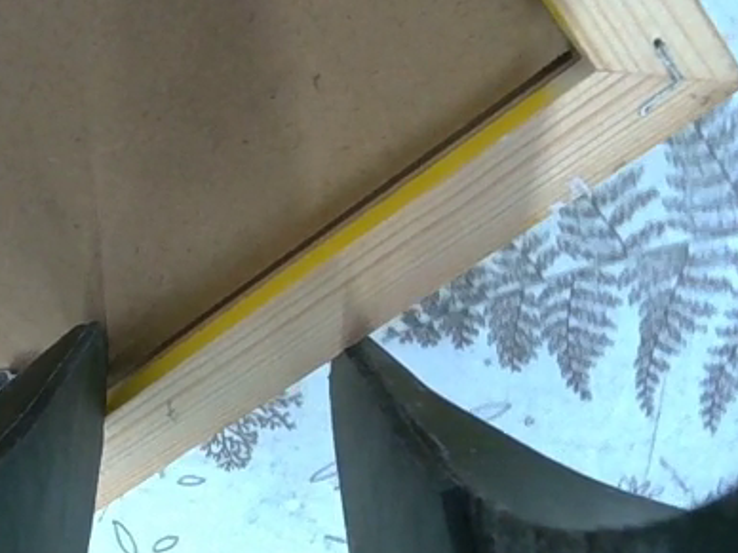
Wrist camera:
Checking: how far is the point at (19, 187) from my camera right now in metres?
=> 0.133
As seen in the photo, which lies farther from the camera: the point at (480, 470) or the point at (288, 111)?
=> point at (288, 111)
Work out how far the point at (59, 379) is from the camera's viewpoint. I need it in metres.
=> 0.112
From the camera, how far is the point at (472, 75) in metres?
=> 0.134
The point at (504, 247) is how far from the camera in metres?
=> 0.152
Depth to the point at (438, 111), please. I need it in metres.
=> 0.136
